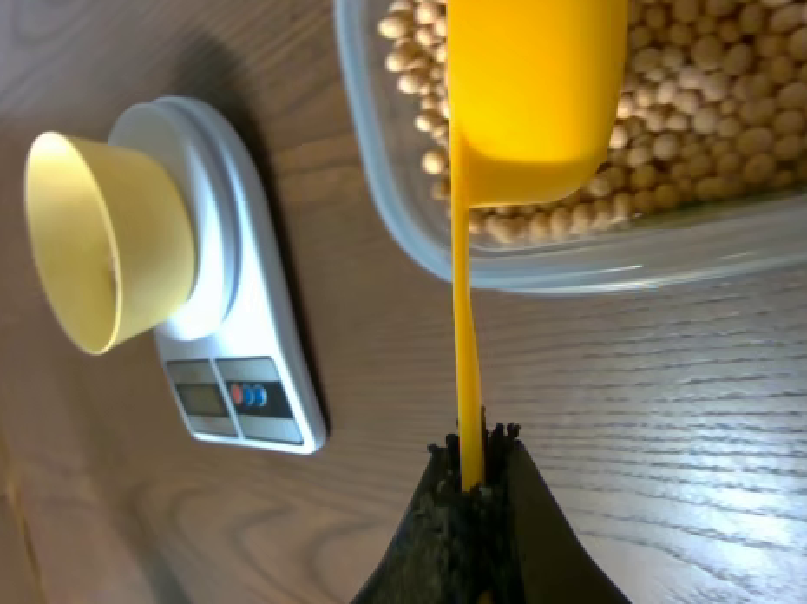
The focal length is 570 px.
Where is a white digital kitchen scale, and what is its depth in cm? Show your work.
Pixel: (228, 341)
Opposite edges: (167, 98), (256, 446)
Apparent size = √((256 - 167)² + (446 - 98)²) = 359 px
Real size ≈ 21.3 cm
Depth = focal length × real size / apparent size = 570 × 21.3 / 359 = 33.8 cm
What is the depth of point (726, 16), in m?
0.14
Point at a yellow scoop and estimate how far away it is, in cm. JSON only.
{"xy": [535, 28], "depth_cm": 10.2}
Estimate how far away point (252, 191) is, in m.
0.30
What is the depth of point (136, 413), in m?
0.51
